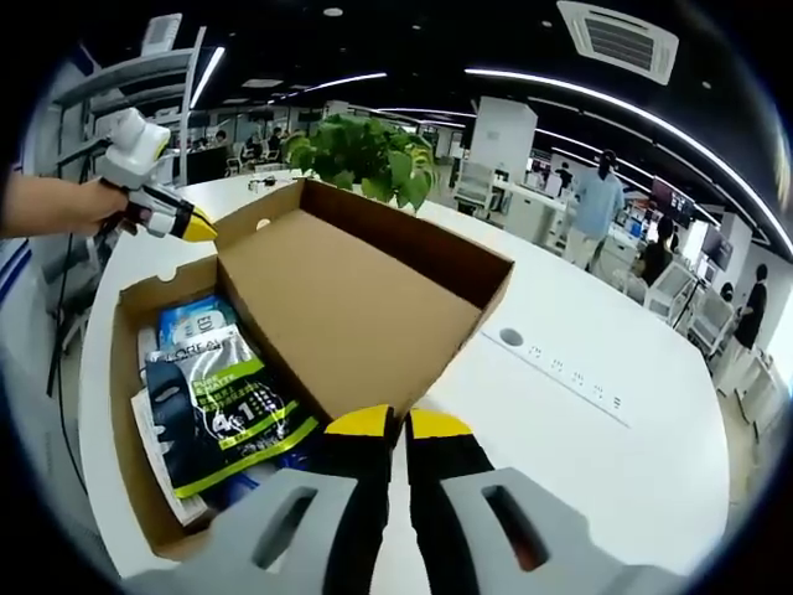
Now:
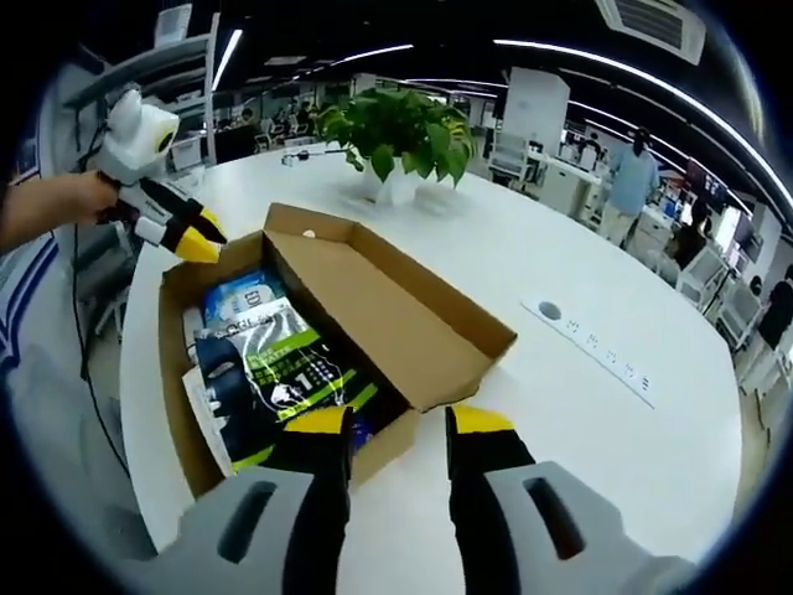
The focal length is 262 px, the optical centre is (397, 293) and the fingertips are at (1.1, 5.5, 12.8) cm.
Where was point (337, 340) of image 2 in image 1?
[279, 370]
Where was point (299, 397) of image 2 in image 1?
[240, 426]
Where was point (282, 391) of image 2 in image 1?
[224, 420]
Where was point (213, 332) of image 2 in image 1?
[163, 356]
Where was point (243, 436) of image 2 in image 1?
[184, 463]
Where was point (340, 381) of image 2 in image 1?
[282, 412]
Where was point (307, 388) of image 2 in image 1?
[249, 418]
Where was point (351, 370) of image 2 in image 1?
[293, 401]
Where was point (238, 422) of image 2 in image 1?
[180, 448]
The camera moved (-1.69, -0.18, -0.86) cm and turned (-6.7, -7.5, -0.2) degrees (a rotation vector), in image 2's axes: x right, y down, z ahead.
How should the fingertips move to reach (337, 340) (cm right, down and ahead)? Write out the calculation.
Same point in image 1: (279, 370)
Lens distortion: too large to triangulate
Depth ≈ 20.5 cm
Right of the camera ≈ -4.9 cm
Down from the camera ≈ 3.8 cm
From the fingertips = (right, down, depth) - fingertips = (-4.9, 3.8, 20.5) - (1.1, 5.5, 12.8) = (-6.0, -1.7, 7.7) cm
Between the fingers? no
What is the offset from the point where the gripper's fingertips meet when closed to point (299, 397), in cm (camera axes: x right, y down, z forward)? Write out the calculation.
Same point in image 1: (240, 426)
Lens distortion: too large to triangulate
Depth ≈ 17.0 cm
Right of the camera ≈ -7.2 cm
Down from the camera ≈ 7.6 cm
From the fingertips = (right, down, depth) - fingertips = (-7.2, 7.6, 17.0) - (1.1, 5.5, 12.8) = (-8.3, 2.1, 4.2) cm
Between the fingers? no
